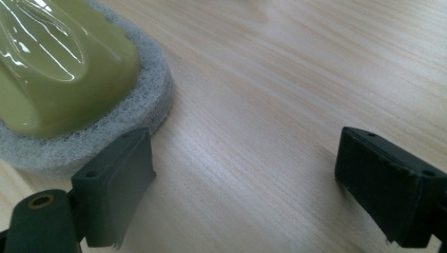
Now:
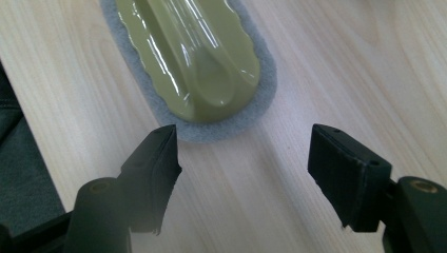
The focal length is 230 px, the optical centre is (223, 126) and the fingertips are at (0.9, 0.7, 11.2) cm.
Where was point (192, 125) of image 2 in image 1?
[52, 140]
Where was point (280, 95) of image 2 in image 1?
[186, 89]
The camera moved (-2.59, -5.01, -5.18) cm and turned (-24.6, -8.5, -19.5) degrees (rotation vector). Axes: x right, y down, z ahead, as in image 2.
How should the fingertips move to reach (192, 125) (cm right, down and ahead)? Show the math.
Match in image 1: (52, 140)
Lens distortion: small
Without the rotation = (52, 140) rotated by (24.6, 8.5, 19.5) degrees = (105, -14)
Disparity in y = -14 - 125 = -139 px
Pixels from centre = -14 - 126 = -140 px
Depth = (focal length * move down - pixels from centre * move ahead) / disparity = (230 * (-5.01) - (-140) * (-5.18)) / (-139) = (-1152.3 - 725.2) / (-139) = -1877.5 / (-139) = 13.5 cm
Right of the camera = (x - centre x) * depth / focal length = (192 - 223) * 13.5 / 230 = -1.8 cm
Down from the camera = (y - centre y) * depth / focal length = (125 - 126) * 13.5 / 230 = -0.1 cm
From the fingertips = (right, down, depth) - fingertips = (-1.8, -0.1, 13.5) - (0.9, 0.7, 11.2) = (-2.7, -0.8, 2.3) cm
Is that point where the fingertips would close? no
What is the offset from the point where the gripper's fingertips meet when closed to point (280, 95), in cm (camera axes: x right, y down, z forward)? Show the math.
Match in image 1: (186, 89)
Lens distortion: small
Without the rotation = (186, 89) rotated by (24.6, 8.5, 19.5) degrees = (253, -32)
Disparity in y = -32 - 95 = -127 px
Pixels from centre = -32 - 126 = -158 px
Depth = (focal length * move down - pixels from centre * move ahead) / disparity = (230 * (-5.01) - (-158) * (-5.18)) / (-127) = (-1152.3 - 818.44) / (-127) = -1970.74 / (-127) = 15.5 cm
Right of the camera = (x - centre x) * depth / focal length = (280 - 223) * 15.5 / 230 = 3.8 cm
Down from the camera = (y - centre y) * depth / focal length = (95 - 126) * 15.5 / 230 = -2.1 cm
From the fingertips = (right, down, depth) - fingertips = (3.8, -2.1, 15.5) - (0.9, 0.7, 11.2) = (2.9, -2.8, 4.3) cm
Is that point where the fingertips would close? no
